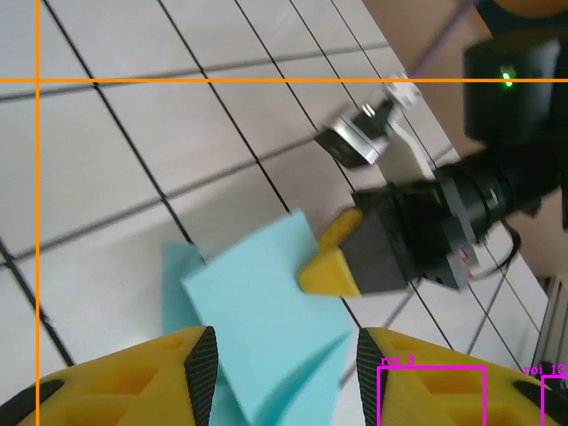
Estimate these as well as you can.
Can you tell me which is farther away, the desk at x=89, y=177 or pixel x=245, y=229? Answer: Pixel x=245, y=229 lies farther out.
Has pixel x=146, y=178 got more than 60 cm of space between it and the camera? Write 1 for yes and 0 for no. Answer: 0
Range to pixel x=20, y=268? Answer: It's about 19.7 cm away.
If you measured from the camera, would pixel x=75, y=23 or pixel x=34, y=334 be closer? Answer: That's pixel x=34, y=334.
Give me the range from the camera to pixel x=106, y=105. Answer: Around 26.2 cm.
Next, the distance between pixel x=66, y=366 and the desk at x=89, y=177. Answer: Looks like 11.8 cm.
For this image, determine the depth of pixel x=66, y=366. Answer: I'd say 19.2 cm.
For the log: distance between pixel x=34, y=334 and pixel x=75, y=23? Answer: My estimate is 23.2 cm.
